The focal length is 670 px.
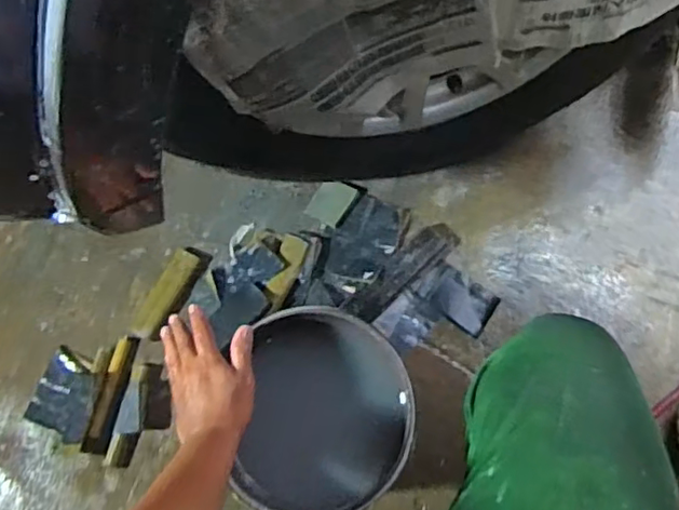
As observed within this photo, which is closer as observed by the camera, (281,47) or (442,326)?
(281,47)

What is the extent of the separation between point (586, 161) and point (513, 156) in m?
0.12

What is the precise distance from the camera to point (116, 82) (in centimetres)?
40.7

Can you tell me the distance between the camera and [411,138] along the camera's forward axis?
1070mm

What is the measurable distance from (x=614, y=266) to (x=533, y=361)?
17.33 inches

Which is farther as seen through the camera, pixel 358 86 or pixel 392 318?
pixel 392 318

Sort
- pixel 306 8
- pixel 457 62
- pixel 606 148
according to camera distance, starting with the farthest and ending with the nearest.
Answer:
pixel 606 148, pixel 457 62, pixel 306 8

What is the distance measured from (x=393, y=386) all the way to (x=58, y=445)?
559mm

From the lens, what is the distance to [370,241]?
105.6cm

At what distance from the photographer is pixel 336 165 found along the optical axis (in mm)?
1049

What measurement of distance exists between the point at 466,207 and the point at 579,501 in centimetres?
56.8

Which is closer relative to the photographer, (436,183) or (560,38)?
(560,38)

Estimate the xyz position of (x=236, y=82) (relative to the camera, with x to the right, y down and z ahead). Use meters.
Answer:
(-0.110, -0.186, 0.727)

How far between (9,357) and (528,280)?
2.658 ft

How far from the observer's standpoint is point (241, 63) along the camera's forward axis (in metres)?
0.70

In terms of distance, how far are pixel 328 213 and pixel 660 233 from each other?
529 millimetres

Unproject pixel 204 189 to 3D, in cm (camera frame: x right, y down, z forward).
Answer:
(-22.9, -11.2, 115.3)

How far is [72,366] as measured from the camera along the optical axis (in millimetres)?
1043

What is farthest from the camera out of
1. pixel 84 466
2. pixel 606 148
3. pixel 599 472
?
pixel 606 148

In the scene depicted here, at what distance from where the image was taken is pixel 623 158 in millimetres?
1103

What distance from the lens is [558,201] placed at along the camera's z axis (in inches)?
42.23

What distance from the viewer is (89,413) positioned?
0.99 metres

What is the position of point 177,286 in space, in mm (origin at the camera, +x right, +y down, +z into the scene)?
(-251, 49, 1057)
